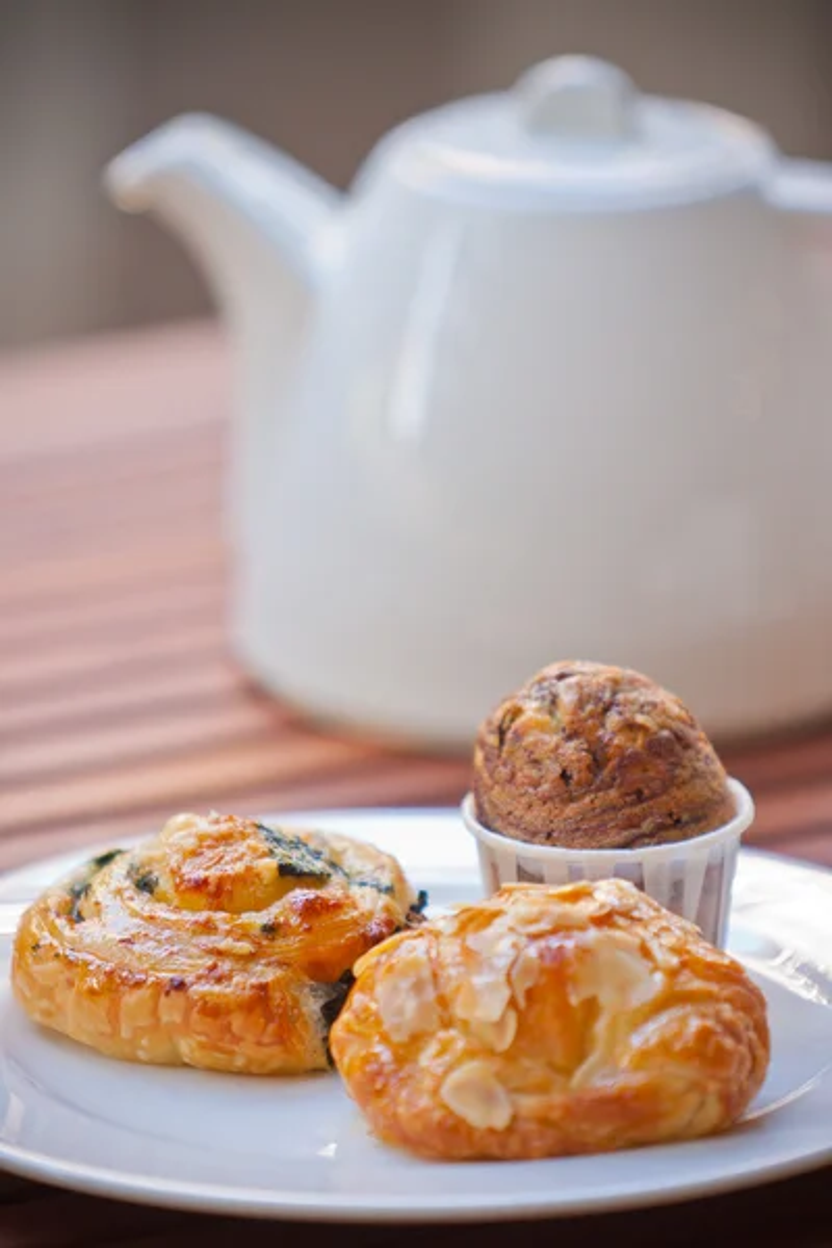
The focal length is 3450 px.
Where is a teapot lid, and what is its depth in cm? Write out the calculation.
Location: (579, 144)
Edges: (383, 144), (770, 148)
Size in pixels = √((770 - 383)² + (148 - 144)²) = 387 px
Actual size ≈ 8.7 cm
Depth = focal length · actual size / size in pixels = 3450 · 8.7 / 387 = 77.6 cm
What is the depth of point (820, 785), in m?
0.737
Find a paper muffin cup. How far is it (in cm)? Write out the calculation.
Location: (645, 868)
Edges: (479, 855), (733, 872)
Size in pixels = √((733 - 479)² + (872 - 855)²) = 255 px
Actual size ≈ 4.3 cm
Depth = focal length · actual size / size in pixels = 3450 · 4.3 / 255 = 58.2 cm
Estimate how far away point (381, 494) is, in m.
0.765
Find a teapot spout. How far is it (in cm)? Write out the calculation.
Location: (242, 256)
Edges: (204, 115), (254, 523)
Size in pixels = √((254 - 204)² + (523 - 115)²) = 411 px
Actual size ≈ 9.7 cm
Depth = focal length · actual size / size in pixels = 3450 · 9.7 / 411 = 81.4 cm
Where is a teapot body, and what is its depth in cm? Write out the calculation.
Location: (539, 466)
Edges: (236, 625), (793, 325)
Size in pixels = √((793 - 236)² + (625 - 325)²) = 633 px
Actual size ≈ 13.9 cm
Depth = focal length · actual size / size in pixels = 3450 · 13.9 / 633 = 75.8 cm
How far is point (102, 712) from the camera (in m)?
0.805
